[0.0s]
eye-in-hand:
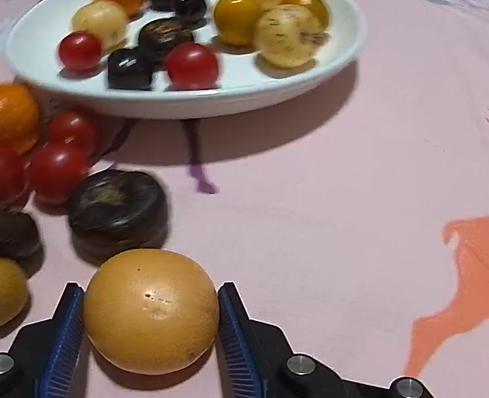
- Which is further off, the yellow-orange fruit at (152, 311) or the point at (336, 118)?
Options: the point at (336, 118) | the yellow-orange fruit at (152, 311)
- the point at (336, 118)
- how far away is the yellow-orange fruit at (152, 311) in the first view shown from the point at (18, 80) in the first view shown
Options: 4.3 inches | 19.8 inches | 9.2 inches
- 9.2 inches
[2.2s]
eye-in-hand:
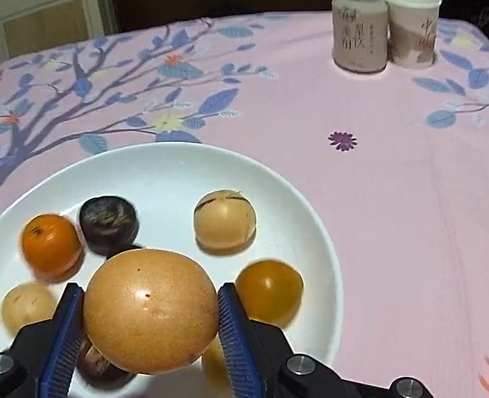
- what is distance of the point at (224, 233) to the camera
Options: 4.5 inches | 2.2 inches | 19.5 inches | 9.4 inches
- 9.4 inches
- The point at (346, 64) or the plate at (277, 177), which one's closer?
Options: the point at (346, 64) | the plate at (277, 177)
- the plate at (277, 177)
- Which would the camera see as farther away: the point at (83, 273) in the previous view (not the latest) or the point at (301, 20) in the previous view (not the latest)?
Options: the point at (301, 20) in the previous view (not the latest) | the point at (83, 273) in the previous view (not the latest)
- the point at (301, 20) in the previous view (not the latest)
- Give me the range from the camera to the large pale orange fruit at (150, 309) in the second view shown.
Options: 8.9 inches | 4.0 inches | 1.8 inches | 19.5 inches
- 4.0 inches
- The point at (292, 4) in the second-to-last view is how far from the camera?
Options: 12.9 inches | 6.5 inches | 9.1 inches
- 9.1 inches
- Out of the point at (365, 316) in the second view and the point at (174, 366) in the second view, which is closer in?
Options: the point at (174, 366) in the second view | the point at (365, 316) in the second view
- the point at (174, 366) in the second view
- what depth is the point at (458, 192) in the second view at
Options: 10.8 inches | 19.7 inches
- 10.8 inches
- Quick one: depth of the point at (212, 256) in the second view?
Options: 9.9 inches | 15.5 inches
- 9.9 inches
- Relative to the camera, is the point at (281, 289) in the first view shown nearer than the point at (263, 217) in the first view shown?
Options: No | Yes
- Yes
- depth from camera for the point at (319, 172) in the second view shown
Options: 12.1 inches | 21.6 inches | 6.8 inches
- 12.1 inches
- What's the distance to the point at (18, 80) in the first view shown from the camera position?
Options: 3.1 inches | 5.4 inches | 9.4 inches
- 9.4 inches
